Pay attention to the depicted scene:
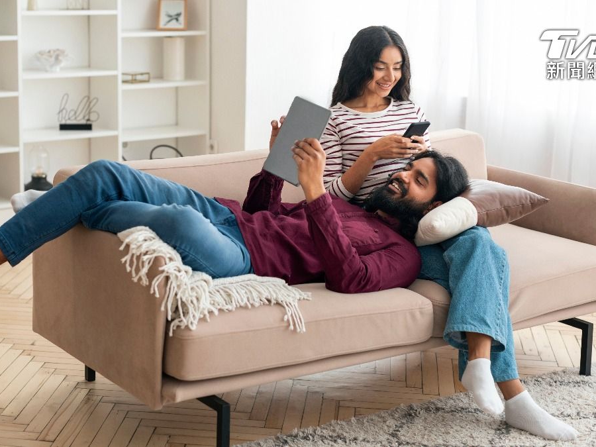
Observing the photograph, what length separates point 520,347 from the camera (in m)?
3.61

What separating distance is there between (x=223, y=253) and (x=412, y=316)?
0.58 metres

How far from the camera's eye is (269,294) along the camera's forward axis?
258cm

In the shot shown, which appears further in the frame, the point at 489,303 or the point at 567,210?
the point at 567,210

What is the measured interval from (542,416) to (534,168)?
2.18m

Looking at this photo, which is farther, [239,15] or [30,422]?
[239,15]

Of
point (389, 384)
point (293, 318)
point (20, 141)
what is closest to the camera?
point (293, 318)

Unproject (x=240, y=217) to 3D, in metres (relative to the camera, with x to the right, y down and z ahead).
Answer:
(-0.17, -0.02, 2.85)

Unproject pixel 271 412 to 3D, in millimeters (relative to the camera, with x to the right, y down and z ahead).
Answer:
(-80, 581, 2972)

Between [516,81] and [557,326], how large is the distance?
4.71 feet

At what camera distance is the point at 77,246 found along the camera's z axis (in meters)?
2.70

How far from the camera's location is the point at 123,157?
5.53 m

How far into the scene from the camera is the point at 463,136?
3.79 metres

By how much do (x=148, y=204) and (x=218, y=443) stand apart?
67cm

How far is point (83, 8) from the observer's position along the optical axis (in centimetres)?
522

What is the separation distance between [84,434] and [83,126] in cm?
277

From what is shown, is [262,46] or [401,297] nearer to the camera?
[401,297]

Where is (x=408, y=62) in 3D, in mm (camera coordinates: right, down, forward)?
(397, -579, 3494)

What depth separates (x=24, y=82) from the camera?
205 inches

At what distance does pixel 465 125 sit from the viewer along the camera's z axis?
5090 mm

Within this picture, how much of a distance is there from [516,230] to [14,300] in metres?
2.00

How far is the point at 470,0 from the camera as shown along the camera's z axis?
4985mm

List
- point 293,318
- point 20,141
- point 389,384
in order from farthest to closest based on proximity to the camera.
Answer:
point 20,141, point 389,384, point 293,318
